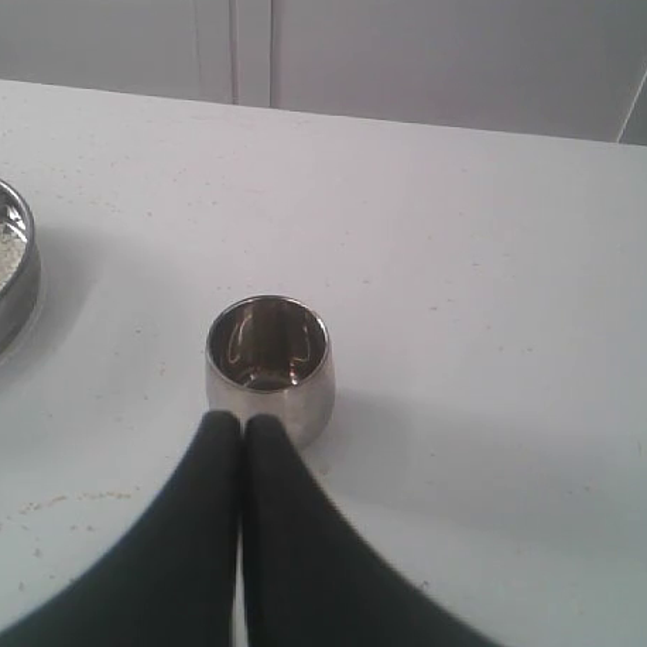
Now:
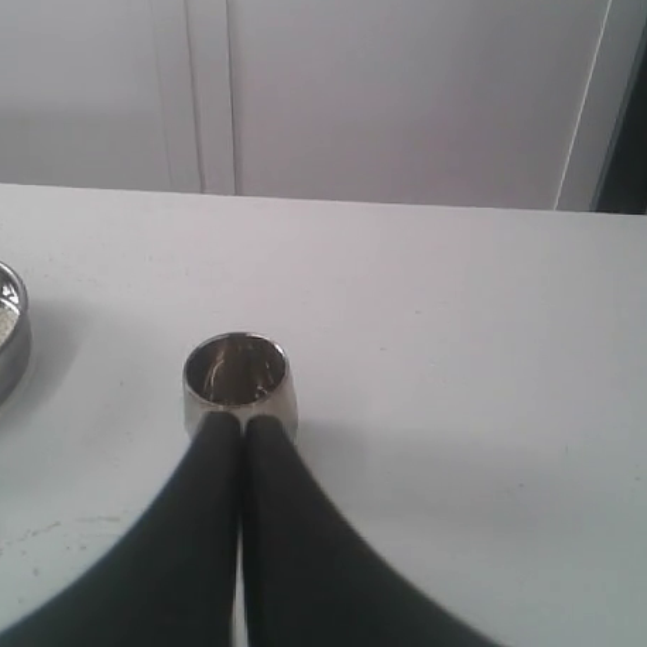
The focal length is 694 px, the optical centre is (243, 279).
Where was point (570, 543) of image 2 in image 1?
[639, 561]
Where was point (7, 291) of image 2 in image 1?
[14, 215]
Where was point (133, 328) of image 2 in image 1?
[153, 267]
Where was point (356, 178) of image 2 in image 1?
[404, 85]
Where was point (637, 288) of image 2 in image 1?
out of view
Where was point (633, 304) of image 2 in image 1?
out of view
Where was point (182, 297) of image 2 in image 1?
[209, 232]
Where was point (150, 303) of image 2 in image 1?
[172, 237]
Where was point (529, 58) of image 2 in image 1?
out of view
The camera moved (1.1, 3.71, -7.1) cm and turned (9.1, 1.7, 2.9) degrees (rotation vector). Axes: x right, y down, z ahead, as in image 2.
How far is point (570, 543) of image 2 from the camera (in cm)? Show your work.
Match in image 1: (639, 561)
Lens distortion: small
With the camera's turn undone = (639, 561) rotated by (-9.1, -1.7, -2.9) degrees = (660, 671)
Disparity in y = 671 - 543 = 128 px
Pixels from centre = 671 - 279 = 392 px
Depth = (focal length × move down - pixels from centre × move ahead) / disparity = (694 × 3.71 - 392 × (-7.1)) / 128 = (2574.74 - (-2783.2)) / 128 = 5357.94 / 128 = 41.9 cm
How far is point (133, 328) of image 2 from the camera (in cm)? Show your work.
Match in image 1: (153, 267)
Lens distortion: small
With the camera's turn undone = (153, 267) rotated by (-9.1, -1.7, -2.9) degrees = (133, 383)
Disparity in y = 383 - 328 = 55 px
Pixels from centre = 383 - 279 = 104 px
Depth = (focal length × move down - pixels from centre × move ahead) / disparity = (694 × 3.71 - 104 × (-7.1)) / 55 = (2574.74 - (-738.4)) / 55 = 3313.14 / 55 = 60.2 cm
